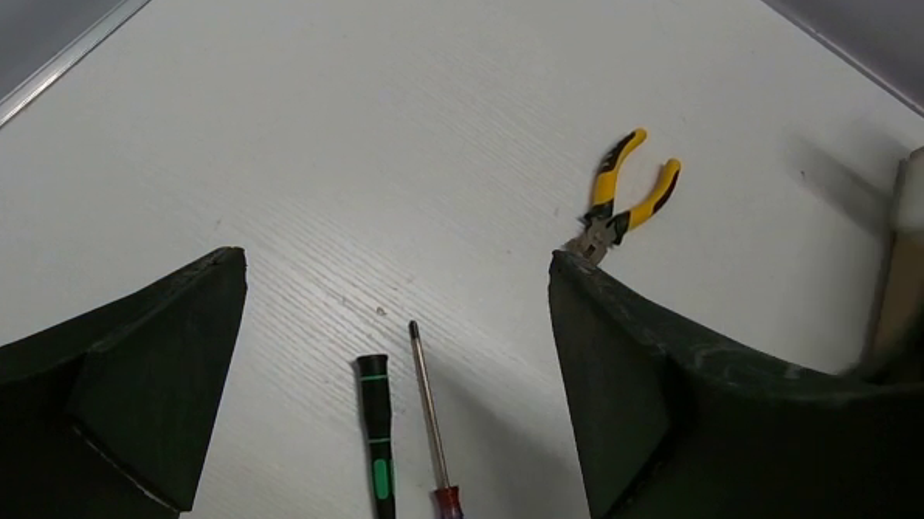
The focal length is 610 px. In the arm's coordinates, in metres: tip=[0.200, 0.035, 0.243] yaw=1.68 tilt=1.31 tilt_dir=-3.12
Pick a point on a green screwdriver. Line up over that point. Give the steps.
Green screwdriver: pixel (374, 386)
Where the gripper would land: (280, 377)
Offset right in the image ≈ 0.053 m
Offset up in the image ≈ -0.005 m
Image right, in the arm's axes = (cos(yaw), sin(yaw)) = (cos(1.68), sin(1.68)) = (-0.109, 0.994)
Image up, in the arm's axes = (-sin(yaw), cos(yaw)) = (-0.994, -0.109)
Move = offset right · image right + offset up · image up = 0.053 · (-0.109, 0.994) + (-0.005) · (-0.994, -0.109) = (-0.001, 0.053) m
New position = tip + move = (0.200, 0.035) + (-0.001, 0.053) = (0.199, 0.088) m
Distance to move = √((-0.001)² + 0.053²) = 0.053 m
Lined up already (within 0.02 m)? 0.053 ≥ 0.02, so no
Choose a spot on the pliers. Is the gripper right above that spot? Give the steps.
Pliers: pixel (605, 228)
Where the gripper would land: (280, 377)
Offset right in the image ≈ 0.220 m
Offset up in the image ≈ 0.112 m
Image right, in the arm's axes = (cos(yaw), sin(yaw)) = (cos(1.68), sin(1.68)) = (-0.109, 0.994)
Image up, in the arm's axes = (-sin(yaw), cos(yaw)) = (-0.994, -0.109)
Move = offset right · image right + offset up · image up = 0.220 · (-0.109, 0.994) + 0.112 · (-0.994, -0.109) = (-0.135, 0.206) m
New position = tip + move = (0.200, 0.035) + (-0.135, 0.206) = (0.065, 0.241) m
Distance to move = √((-0.135)² + 0.206²) = 0.246 m
Lined up (within 0.02 m)? 0.246 ≥ 0.02, so no
